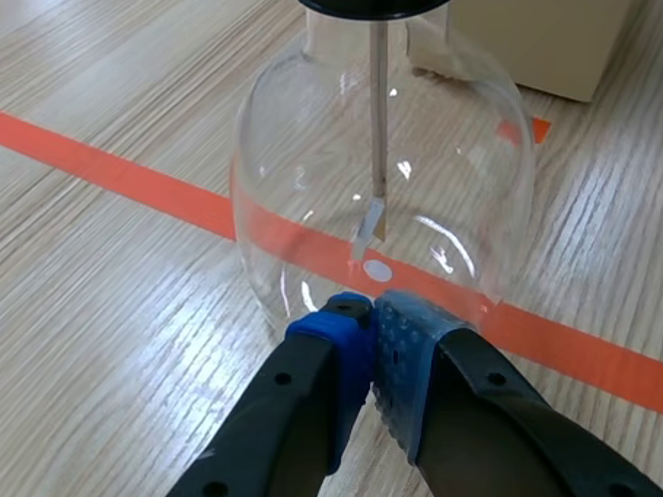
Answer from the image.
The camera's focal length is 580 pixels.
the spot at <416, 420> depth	12.2 cm
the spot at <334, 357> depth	11.8 cm
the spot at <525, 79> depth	29.3 cm
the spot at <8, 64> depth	34.3 cm
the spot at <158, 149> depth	28.1 cm
